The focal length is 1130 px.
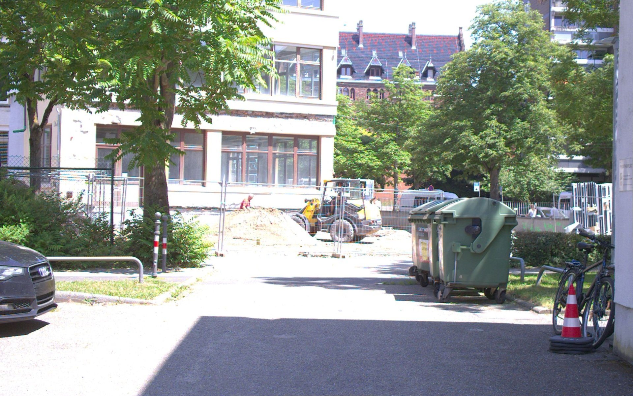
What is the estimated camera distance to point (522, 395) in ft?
27.7

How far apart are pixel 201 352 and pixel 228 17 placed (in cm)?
1024

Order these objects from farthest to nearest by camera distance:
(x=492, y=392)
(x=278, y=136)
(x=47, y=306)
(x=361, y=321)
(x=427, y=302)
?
(x=278, y=136)
(x=427, y=302)
(x=361, y=321)
(x=47, y=306)
(x=492, y=392)

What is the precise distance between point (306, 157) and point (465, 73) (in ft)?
45.6

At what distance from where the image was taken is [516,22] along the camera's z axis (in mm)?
62364

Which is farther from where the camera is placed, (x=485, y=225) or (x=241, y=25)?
(x=241, y=25)

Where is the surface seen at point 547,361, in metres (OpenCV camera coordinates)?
(2.10, 1.50, 10.17)

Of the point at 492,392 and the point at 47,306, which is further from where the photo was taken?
the point at 47,306

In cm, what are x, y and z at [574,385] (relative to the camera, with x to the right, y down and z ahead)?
(206, 150, 895)

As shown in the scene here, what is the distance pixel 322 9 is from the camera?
5316cm

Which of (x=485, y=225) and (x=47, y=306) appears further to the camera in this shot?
(x=485, y=225)

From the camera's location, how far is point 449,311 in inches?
570

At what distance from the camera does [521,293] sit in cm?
1656

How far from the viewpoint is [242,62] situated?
19.4m

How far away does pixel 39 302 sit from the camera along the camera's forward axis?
11.0 meters

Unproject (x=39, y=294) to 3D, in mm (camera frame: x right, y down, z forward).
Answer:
(-2651, 963, 10885)

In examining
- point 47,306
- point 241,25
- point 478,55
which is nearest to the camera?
point 47,306

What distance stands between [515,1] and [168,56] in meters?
47.2

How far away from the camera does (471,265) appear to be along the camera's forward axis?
50.6ft

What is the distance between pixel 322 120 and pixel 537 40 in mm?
15055

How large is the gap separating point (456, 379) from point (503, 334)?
116 inches

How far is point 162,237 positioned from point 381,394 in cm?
1025

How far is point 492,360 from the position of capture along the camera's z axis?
33.3ft
